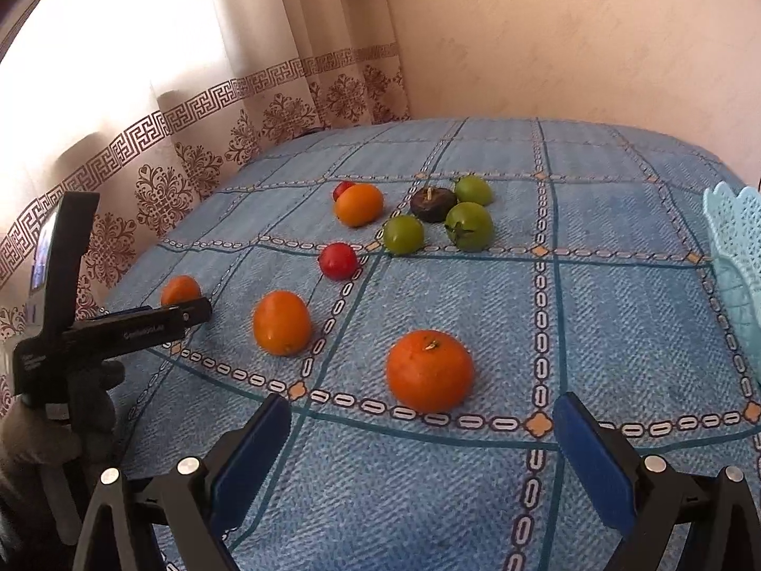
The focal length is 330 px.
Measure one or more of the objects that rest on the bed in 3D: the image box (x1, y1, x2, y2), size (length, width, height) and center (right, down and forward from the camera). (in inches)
1. orange tomato: [386, 330, 474, 413], [1.3, 1.2, 1.2], [0.9, 1.6, 5.4] in

